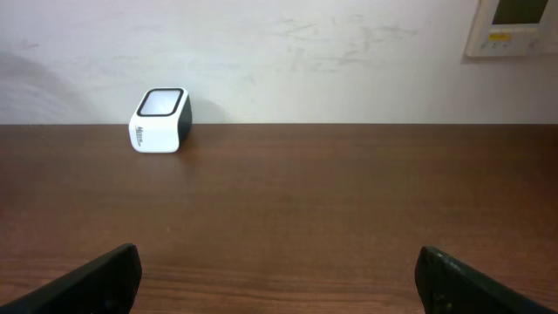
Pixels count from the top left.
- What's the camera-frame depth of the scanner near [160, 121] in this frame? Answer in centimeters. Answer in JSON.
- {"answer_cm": 50.2}
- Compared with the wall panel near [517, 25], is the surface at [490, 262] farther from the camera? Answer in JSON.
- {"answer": false}
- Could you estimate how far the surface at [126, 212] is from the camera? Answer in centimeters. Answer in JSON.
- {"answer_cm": 38.0}
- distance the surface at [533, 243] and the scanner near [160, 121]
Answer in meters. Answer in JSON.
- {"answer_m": 0.555}
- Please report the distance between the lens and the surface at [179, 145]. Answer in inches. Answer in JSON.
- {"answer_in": 20.5}
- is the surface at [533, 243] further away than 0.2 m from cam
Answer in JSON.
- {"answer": true}
